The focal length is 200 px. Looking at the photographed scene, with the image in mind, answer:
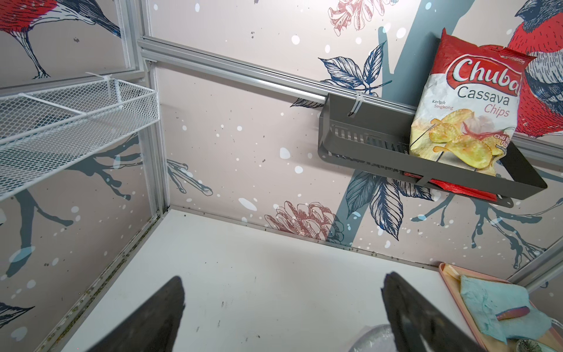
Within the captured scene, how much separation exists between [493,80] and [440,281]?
54.9cm

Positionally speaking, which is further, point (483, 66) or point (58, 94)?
point (483, 66)

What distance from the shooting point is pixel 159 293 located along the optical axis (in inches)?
3.23

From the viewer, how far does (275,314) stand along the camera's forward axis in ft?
1.443

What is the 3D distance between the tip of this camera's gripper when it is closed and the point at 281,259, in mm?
493

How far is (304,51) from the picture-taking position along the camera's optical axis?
0.424 m

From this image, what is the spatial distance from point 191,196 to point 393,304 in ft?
2.096

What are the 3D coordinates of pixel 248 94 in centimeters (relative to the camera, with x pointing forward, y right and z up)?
(47.4, -7.7, 17.4)

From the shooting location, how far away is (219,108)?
49.4 cm

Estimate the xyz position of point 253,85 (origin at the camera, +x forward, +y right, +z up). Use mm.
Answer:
(426, -58, 175)

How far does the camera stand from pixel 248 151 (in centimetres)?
54.5

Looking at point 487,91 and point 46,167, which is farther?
point 487,91

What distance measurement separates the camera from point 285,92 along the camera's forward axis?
422mm

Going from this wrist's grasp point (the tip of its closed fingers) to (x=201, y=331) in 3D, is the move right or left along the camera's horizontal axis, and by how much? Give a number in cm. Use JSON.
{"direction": "left", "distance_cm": 15.5}

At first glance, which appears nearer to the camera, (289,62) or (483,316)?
(289,62)

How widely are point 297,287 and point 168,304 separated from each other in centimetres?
47.7

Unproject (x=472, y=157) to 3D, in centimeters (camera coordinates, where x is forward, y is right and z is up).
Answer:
(34.7, 33.8, 2.4)

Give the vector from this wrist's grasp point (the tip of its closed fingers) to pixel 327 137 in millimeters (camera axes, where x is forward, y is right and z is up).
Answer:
(247, 82, 106)

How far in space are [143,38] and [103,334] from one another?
1.753 feet

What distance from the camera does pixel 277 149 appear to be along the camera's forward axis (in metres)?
0.538

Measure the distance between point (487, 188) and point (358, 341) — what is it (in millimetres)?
384

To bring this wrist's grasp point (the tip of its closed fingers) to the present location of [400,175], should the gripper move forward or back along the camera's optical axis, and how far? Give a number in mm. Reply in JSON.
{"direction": "forward", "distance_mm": 274}

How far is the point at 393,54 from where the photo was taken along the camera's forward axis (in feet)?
1.365

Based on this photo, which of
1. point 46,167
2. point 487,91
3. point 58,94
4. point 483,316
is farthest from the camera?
point 483,316

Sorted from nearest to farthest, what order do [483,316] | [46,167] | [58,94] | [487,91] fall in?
[46,167] < [58,94] < [487,91] < [483,316]

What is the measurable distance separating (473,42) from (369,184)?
1.149 ft

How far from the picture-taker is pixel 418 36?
0.398 metres
